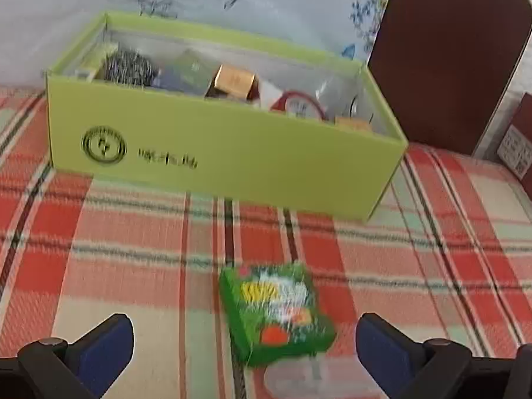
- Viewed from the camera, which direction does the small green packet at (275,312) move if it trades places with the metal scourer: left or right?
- left
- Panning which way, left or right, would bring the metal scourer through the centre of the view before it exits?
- left
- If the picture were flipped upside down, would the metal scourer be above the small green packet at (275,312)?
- no
